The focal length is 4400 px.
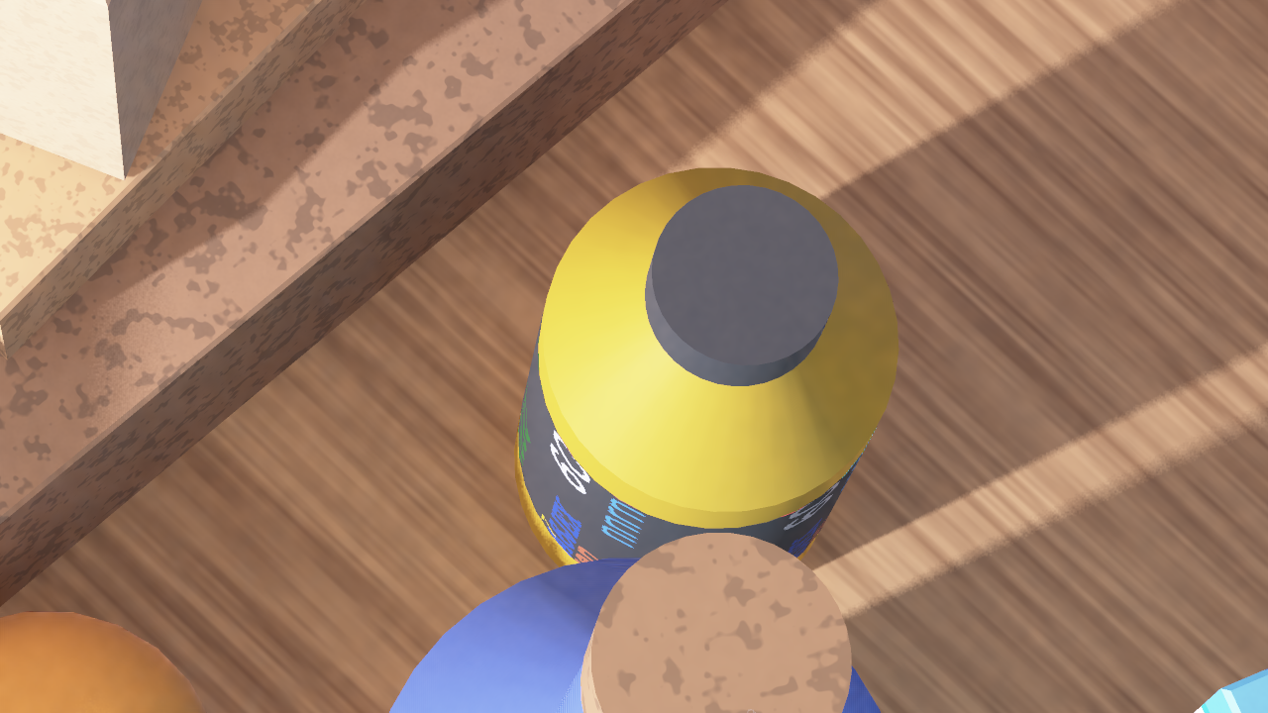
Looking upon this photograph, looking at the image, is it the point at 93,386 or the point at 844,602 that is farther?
the point at 844,602

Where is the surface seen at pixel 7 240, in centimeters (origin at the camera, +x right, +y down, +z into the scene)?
(-10.5, -1.9, 73.5)

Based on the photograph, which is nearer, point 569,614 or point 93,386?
point 569,614

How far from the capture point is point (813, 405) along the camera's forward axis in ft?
2.37

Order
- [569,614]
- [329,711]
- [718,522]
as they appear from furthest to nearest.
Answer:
[329,711]
[718,522]
[569,614]

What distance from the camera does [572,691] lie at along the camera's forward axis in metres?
0.54

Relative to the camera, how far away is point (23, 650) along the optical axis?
2.457 feet

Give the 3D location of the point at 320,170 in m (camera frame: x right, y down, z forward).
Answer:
(-0.055, -0.032, 0.770)

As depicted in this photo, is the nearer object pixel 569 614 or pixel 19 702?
pixel 569 614

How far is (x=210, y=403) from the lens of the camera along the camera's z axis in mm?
795

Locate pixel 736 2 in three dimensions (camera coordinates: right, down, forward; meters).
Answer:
(0.020, -0.068, 0.846)

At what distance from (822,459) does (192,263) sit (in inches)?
4.64

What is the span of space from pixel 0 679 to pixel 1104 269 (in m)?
0.23

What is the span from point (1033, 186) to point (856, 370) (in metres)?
0.12

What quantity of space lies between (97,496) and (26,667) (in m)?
0.05

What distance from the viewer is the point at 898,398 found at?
0.83 m

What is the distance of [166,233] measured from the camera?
76.5cm

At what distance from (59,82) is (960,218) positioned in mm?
207

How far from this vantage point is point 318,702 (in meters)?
0.80

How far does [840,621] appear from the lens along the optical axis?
506 millimetres

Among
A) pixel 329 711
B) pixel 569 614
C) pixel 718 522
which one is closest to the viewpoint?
pixel 569 614

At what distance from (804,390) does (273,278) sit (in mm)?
103

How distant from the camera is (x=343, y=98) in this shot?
0.77 metres
